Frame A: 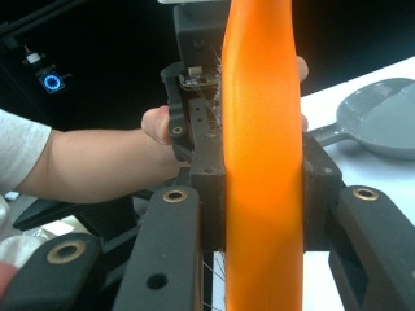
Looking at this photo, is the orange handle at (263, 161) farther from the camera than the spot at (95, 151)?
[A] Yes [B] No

[B] No

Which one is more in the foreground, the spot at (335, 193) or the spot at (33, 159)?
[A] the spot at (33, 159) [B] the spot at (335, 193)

[B] the spot at (335, 193)

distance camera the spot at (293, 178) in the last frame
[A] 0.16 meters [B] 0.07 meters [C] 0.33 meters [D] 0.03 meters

[B] 0.07 meters

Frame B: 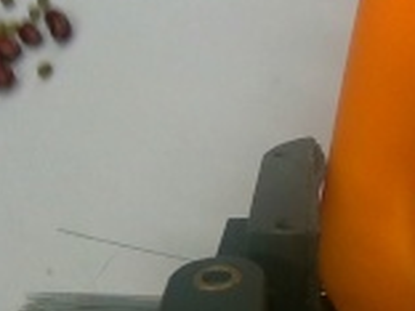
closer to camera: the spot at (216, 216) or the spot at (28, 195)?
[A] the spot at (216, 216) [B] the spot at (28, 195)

[A] the spot at (216, 216)

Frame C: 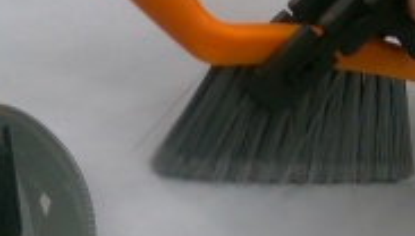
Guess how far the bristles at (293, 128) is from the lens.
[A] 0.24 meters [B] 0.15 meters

[A] 0.24 meters

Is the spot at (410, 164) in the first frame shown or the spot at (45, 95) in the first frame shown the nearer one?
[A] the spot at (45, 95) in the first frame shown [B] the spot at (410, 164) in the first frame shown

[B] the spot at (410, 164) in the first frame shown

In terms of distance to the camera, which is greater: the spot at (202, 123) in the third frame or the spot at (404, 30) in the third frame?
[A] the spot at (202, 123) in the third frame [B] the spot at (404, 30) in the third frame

[A] the spot at (202, 123) in the third frame

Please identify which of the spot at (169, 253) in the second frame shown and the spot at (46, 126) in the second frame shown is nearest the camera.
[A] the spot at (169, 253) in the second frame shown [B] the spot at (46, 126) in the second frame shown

[A] the spot at (169, 253) in the second frame shown

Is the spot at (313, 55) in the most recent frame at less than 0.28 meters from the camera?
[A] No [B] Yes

[B] Yes

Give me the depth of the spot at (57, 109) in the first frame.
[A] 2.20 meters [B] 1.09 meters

[B] 1.09 meters

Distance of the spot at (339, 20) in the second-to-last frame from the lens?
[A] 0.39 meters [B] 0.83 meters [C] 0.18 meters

[C] 0.18 meters

